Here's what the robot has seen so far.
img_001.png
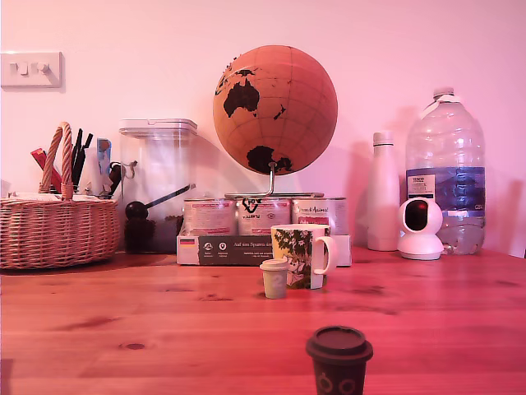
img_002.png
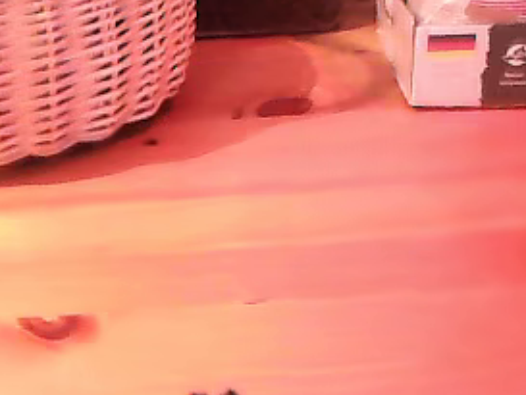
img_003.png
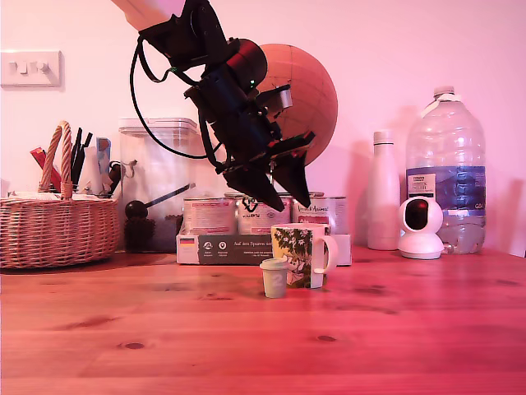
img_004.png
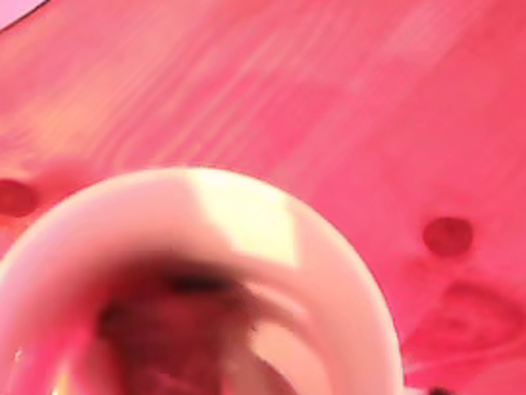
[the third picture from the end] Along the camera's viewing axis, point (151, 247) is 417 millimetres out.
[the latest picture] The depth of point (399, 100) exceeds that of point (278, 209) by 107 millimetres.
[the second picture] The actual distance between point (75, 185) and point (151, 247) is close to 77 millimetres.
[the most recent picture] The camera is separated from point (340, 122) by 274 millimetres.
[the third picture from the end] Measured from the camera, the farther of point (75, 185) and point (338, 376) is point (75, 185).
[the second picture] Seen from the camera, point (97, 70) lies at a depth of 471 millimetres.
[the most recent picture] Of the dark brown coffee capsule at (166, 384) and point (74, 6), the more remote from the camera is point (74, 6).
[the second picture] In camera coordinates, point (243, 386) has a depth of 335 millimetres.
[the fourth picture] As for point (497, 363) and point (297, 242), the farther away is point (497, 363).
